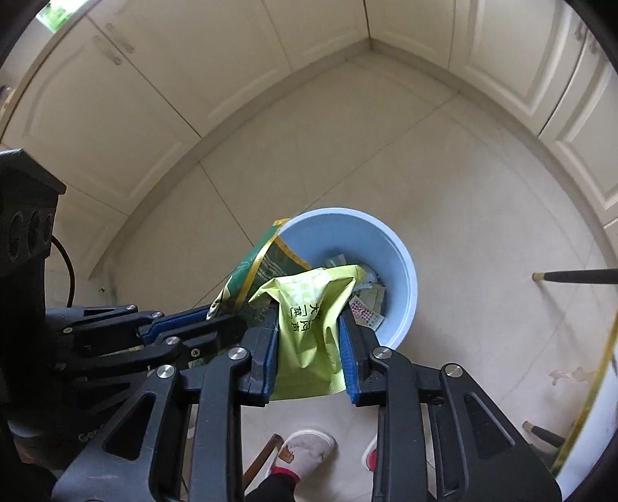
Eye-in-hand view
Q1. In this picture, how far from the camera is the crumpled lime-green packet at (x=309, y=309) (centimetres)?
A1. 10.4

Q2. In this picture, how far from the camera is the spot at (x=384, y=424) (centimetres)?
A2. 4.7

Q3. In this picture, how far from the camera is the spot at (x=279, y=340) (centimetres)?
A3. 9.6

